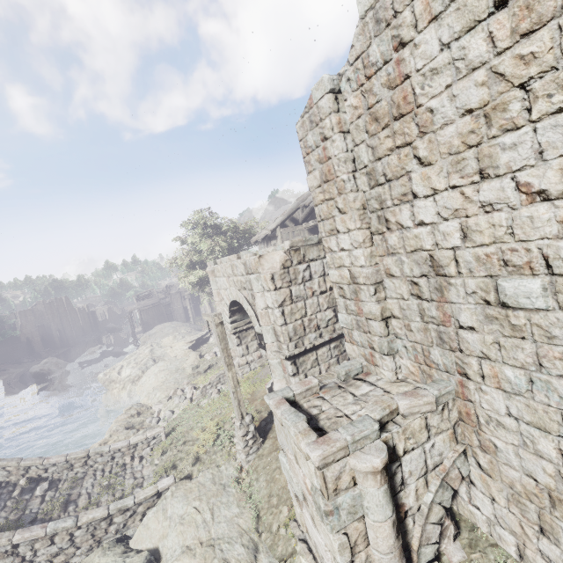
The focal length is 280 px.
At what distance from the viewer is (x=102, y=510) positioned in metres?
8.45

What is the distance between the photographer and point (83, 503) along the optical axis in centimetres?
959

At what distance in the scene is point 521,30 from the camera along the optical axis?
9.37 ft

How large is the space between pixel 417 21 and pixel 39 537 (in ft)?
45.8

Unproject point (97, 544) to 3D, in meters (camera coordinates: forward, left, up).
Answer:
(8.33, 5.45, -7.77)

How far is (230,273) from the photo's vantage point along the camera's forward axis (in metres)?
12.7

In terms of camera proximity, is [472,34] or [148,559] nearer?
[472,34]

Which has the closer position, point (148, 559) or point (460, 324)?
point (460, 324)

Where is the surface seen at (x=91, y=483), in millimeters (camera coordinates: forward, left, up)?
(10555, 7108, -7570)

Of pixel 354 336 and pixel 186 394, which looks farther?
pixel 186 394

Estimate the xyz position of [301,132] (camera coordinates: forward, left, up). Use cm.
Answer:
(607, -43, 321)

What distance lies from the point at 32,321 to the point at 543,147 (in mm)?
85351

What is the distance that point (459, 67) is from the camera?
3.42 m

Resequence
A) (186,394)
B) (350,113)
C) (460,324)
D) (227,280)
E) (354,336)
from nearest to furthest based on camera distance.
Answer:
(460,324), (350,113), (354,336), (227,280), (186,394)

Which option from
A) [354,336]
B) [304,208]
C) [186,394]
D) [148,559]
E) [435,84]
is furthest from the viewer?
[304,208]

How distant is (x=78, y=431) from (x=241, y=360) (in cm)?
1610

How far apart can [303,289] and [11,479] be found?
12661 millimetres

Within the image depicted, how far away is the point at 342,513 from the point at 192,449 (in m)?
9.18

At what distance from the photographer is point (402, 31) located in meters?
3.92

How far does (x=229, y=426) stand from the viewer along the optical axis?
36.8ft

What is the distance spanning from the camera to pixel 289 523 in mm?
6078

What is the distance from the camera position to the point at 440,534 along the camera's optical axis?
4867mm

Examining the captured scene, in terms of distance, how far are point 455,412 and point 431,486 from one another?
124cm
